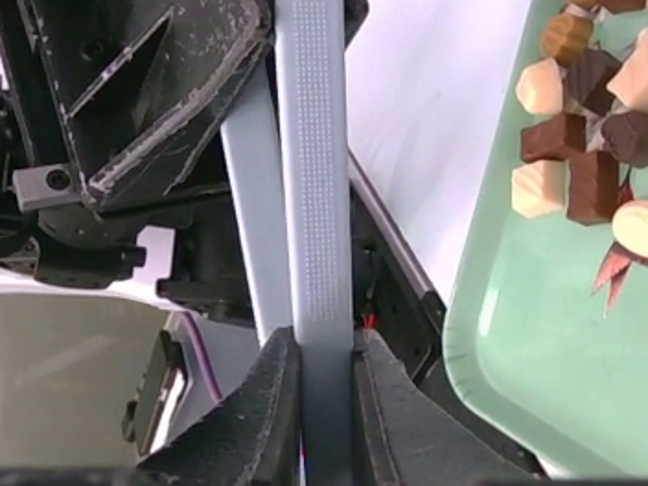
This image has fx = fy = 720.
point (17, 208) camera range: 29cm
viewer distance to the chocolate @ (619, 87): 34cm
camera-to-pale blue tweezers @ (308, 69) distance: 13cm
